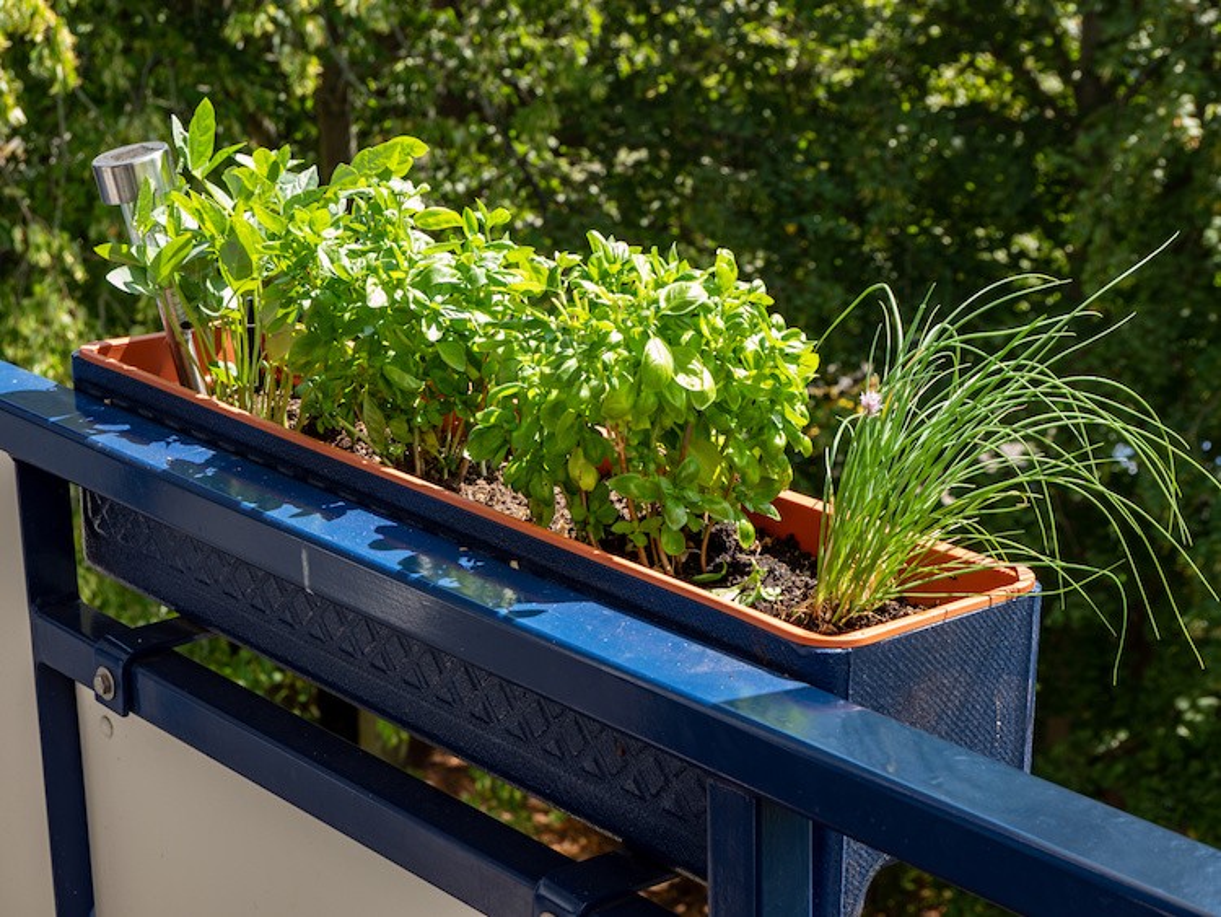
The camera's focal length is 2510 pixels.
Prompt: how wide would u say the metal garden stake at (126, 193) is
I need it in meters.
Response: 0.046 m.

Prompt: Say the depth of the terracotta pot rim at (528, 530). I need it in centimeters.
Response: 152.8 cm.

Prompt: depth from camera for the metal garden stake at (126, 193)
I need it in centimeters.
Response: 182.3 cm.

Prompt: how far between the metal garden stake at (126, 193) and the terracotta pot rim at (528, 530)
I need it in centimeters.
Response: 48.3 cm.

